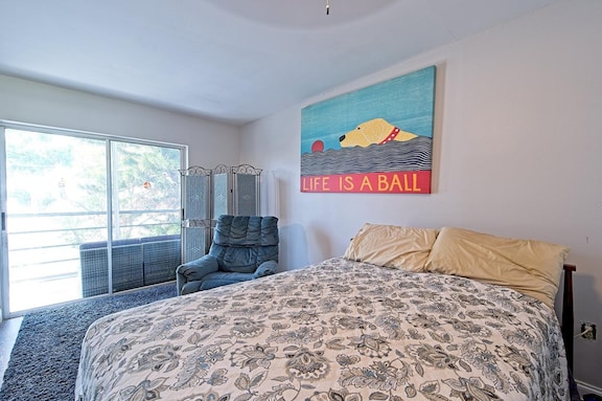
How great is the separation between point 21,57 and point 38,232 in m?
1.84

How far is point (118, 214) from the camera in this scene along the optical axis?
3415 millimetres

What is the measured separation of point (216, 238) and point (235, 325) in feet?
7.44

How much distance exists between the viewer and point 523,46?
6.02ft

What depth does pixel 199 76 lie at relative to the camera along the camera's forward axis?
267 cm

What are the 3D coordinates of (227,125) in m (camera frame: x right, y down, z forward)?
(-1.24, -1.25, 4.40)

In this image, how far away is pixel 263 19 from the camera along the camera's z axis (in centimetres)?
183

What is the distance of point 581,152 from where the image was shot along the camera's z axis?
1.61 meters

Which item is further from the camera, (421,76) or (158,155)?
(158,155)

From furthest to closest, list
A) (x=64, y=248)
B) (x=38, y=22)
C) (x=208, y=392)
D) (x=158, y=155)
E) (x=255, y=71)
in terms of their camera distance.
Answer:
(x=158, y=155), (x=64, y=248), (x=255, y=71), (x=38, y=22), (x=208, y=392)

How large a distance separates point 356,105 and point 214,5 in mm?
1557

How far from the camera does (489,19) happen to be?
6.13ft

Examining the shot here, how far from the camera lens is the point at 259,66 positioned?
248 centimetres

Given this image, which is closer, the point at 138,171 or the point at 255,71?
the point at 255,71

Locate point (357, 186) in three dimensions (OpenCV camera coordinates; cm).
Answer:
(60, -14, 274)

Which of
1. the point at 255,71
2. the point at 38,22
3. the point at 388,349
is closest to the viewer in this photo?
the point at 388,349

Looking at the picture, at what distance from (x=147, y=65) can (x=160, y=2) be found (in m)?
0.93

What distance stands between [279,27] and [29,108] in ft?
9.39

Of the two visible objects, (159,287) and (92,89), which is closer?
(92,89)

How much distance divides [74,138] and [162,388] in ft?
11.8

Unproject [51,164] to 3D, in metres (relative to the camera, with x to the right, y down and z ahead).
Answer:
(-2.89, -0.41, 3.03)

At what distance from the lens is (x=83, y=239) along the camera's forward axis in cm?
320

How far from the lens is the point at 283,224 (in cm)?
372
